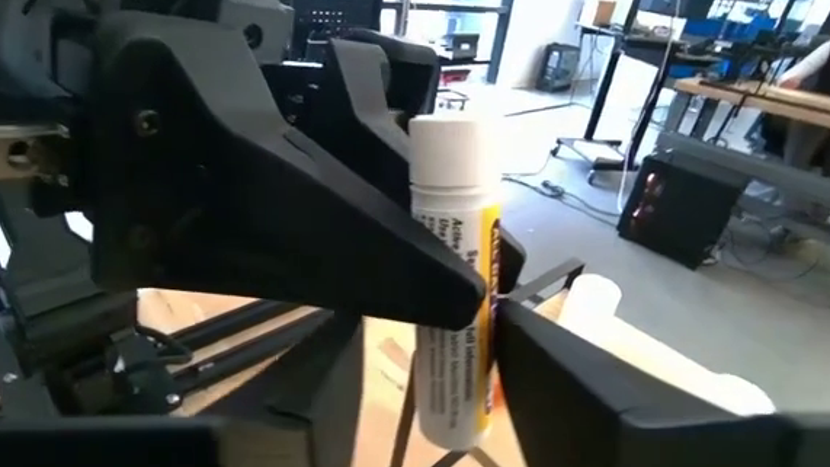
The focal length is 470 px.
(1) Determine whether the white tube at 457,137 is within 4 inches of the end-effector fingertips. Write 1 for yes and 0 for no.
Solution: 1
